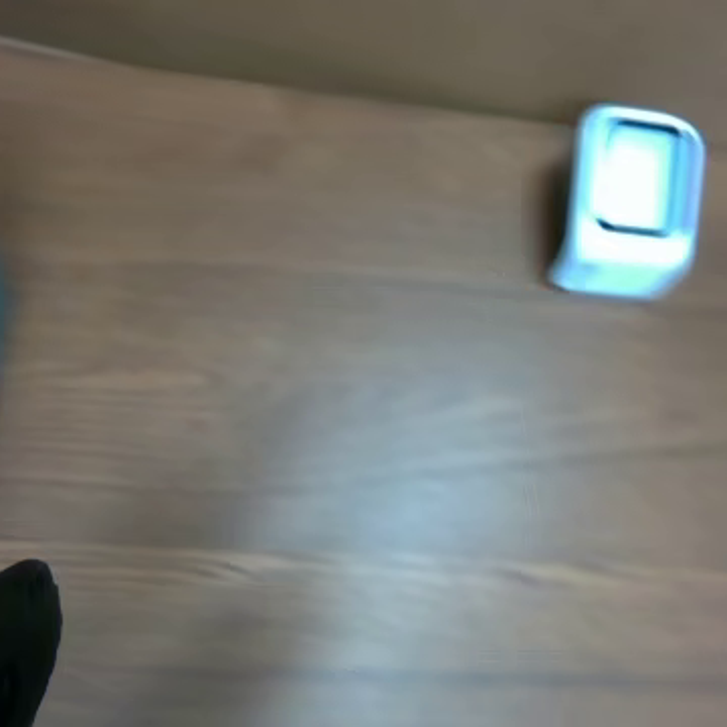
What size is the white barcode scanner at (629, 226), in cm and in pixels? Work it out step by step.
Physical span: about 13.9 cm
Edges: (615, 296), (652, 112)
Span in pixels = sqrt((652 - 615)^2 + (296 - 112)^2) = 188 px
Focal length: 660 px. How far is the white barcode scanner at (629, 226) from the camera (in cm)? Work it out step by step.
Depth = focal length * physical span / span in pixels = 660 * 13.9 / 188 = 48.8 cm
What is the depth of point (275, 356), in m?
0.483
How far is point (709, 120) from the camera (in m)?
0.569
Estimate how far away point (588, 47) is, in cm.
50.1
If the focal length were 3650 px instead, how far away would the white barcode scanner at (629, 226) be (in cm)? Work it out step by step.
Depth = focal length * physical span / span in pixels = 3650 * 13.9 / 188 = 269.9 cm
